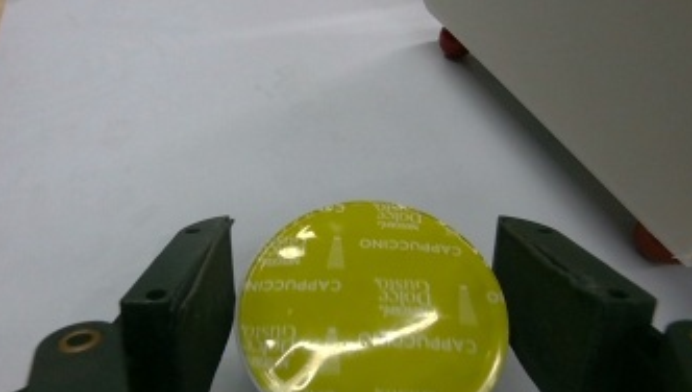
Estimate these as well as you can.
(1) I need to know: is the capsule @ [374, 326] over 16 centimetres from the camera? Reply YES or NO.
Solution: NO
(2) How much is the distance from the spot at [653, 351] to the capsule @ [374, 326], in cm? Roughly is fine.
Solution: 4 centimetres
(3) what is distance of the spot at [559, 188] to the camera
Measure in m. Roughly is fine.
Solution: 0.16 metres
